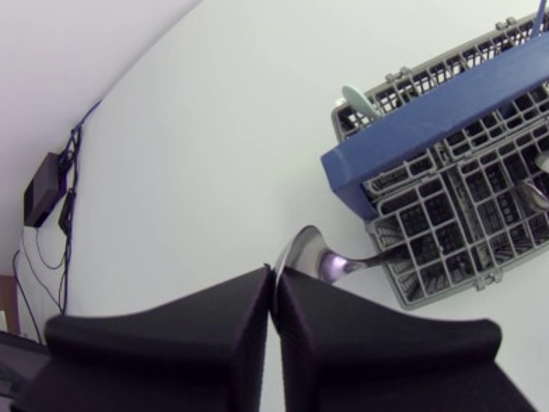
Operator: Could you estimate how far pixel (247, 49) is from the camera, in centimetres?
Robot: 43.3
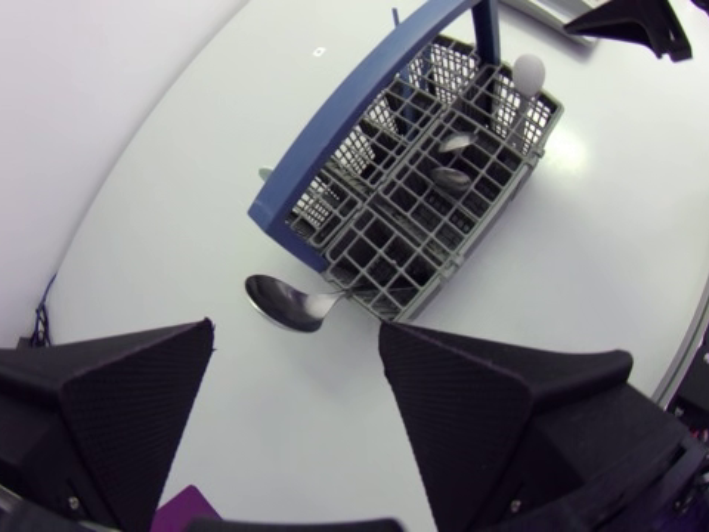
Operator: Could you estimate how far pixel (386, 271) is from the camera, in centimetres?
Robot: 22.5
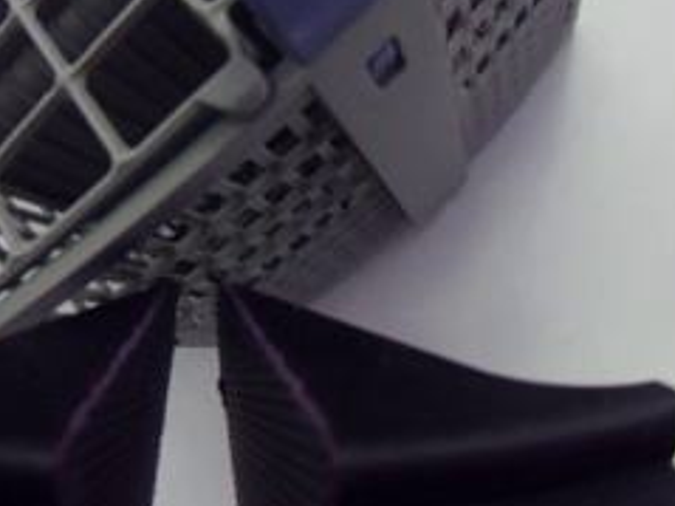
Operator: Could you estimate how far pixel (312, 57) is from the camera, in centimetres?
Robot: 7.9
